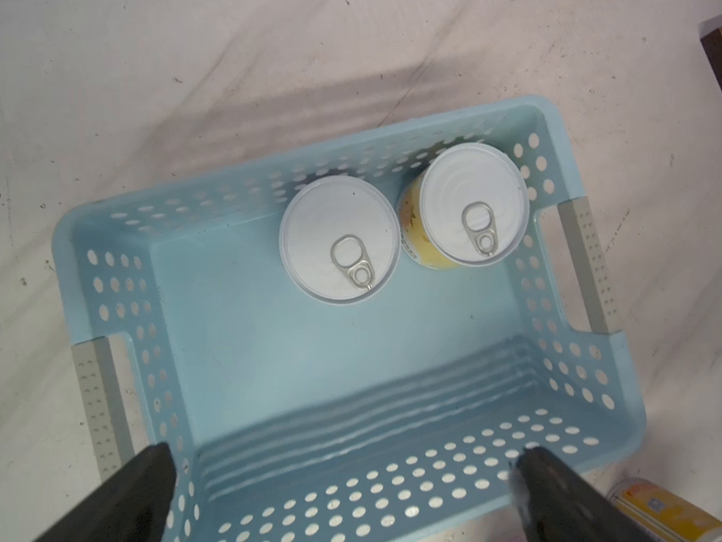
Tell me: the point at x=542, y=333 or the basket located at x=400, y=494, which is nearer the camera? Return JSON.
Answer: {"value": "basket located at x=400, y=494"}
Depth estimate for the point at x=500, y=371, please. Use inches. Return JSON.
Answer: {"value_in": 12}
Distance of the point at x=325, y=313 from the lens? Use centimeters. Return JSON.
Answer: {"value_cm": 28}
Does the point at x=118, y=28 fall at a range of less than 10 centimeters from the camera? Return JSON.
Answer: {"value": false}
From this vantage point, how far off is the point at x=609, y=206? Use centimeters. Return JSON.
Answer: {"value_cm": 32}
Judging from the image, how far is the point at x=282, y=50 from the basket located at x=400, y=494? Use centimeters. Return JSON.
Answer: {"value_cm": 31}
